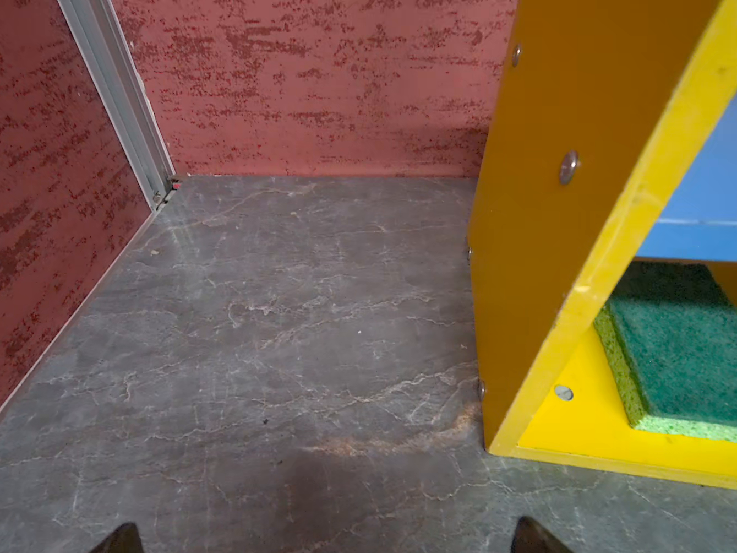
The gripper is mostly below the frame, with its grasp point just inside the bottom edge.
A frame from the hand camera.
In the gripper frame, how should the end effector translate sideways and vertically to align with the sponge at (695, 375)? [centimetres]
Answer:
19.7 cm to the right, 2.1 cm down
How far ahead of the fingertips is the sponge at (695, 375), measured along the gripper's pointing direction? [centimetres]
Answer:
approx. 10.1 cm
